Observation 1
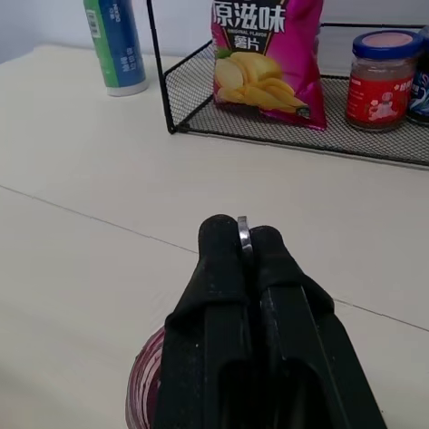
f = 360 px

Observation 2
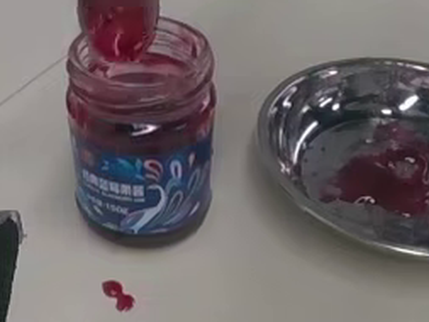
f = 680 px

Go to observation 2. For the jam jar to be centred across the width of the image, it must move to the right.
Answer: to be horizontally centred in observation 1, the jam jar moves left.
